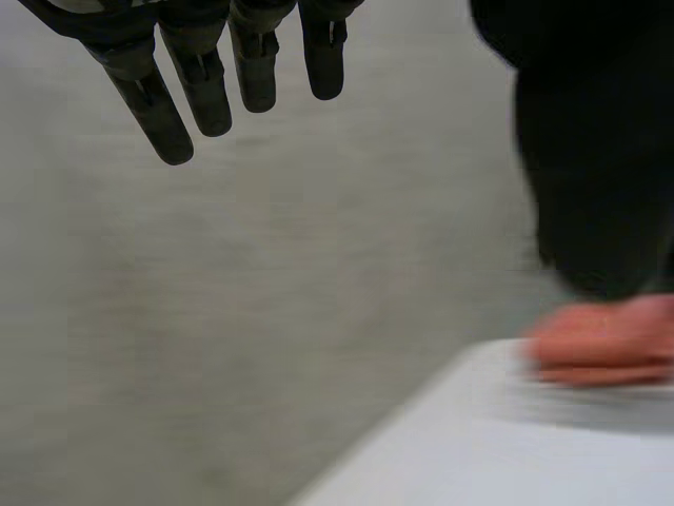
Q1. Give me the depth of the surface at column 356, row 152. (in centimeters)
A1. 88.3 centimeters

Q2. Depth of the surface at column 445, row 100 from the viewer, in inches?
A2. 44.0 inches

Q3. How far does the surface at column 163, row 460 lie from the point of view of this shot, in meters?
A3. 0.549 meters

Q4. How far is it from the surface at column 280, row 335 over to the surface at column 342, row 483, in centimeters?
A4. 24.2 centimeters

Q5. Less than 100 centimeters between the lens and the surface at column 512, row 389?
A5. Yes

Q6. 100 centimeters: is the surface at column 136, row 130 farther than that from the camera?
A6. No

